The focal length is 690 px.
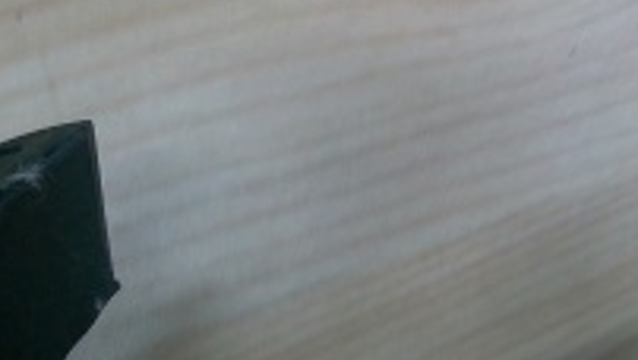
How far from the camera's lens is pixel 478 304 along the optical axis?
4.44 inches

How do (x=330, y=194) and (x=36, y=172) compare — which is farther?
(x=330, y=194)

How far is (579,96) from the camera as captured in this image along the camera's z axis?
126 millimetres

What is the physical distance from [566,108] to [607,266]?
3.0 cm

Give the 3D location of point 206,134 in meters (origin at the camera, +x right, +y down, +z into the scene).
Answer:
(-0.020, -0.008, 0.126)

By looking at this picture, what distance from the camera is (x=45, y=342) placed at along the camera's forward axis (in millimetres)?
78

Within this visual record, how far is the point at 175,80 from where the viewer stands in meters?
0.13

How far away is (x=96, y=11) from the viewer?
137 millimetres

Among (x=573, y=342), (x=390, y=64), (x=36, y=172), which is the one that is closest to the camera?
(x=36, y=172)

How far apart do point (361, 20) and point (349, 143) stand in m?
0.03

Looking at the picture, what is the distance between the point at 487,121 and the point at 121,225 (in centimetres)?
6.7

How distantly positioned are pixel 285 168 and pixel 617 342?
0.06m

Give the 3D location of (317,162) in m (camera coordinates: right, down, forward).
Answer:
(0.000, -0.003, 0.123)

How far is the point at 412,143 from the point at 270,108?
0.088ft

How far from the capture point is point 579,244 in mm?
116

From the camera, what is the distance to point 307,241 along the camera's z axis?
0.386 ft

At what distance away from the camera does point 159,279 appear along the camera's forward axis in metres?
0.12

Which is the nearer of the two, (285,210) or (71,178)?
(71,178)

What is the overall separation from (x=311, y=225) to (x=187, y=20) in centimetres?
4.9

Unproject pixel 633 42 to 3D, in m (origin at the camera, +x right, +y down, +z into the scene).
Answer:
(0.063, -0.027, 0.130)

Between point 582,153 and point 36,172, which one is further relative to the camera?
point 582,153

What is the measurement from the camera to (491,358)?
0.360ft

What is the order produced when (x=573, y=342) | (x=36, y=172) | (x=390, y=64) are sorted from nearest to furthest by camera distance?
(x=36, y=172)
(x=573, y=342)
(x=390, y=64)
